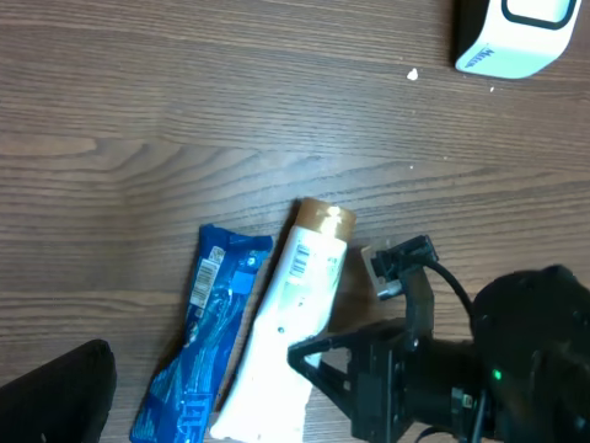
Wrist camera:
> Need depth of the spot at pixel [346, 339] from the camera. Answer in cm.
About 28 centimeters.
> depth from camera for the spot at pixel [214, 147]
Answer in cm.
About 35 centimeters.
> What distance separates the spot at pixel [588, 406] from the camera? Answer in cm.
About 7 centimeters.
